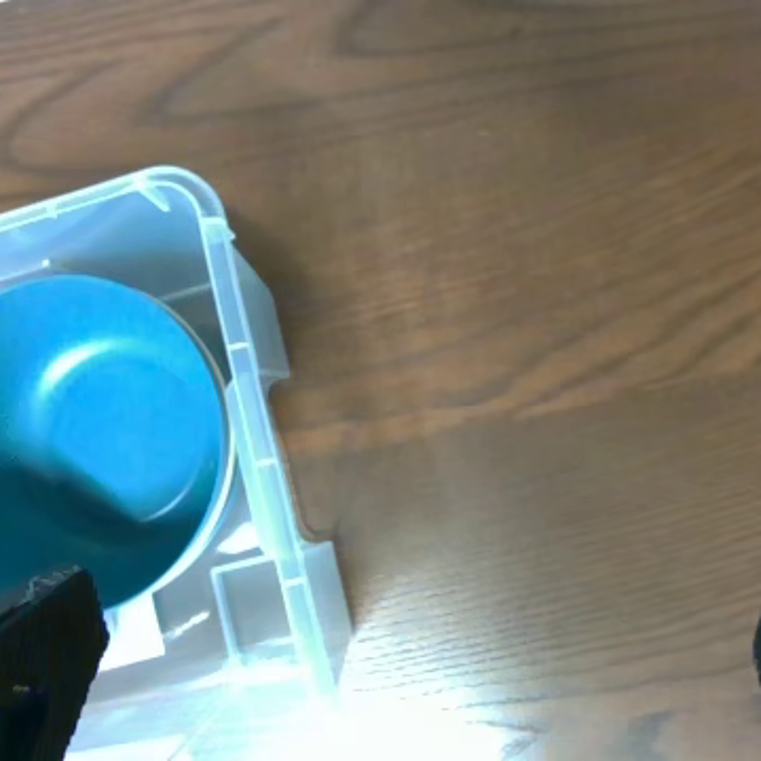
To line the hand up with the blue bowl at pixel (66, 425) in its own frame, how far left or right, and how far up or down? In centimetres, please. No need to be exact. Go 21 cm to the left and 12 cm down.
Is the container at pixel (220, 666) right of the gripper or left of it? Pretty sure it's left.
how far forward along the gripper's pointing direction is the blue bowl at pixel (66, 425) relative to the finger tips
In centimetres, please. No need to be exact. 28 cm from the fingertips.
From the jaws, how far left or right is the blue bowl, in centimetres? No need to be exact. My estimate is 21 cm to the left.
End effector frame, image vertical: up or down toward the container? Needs to go down.
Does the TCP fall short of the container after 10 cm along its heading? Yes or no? Yes
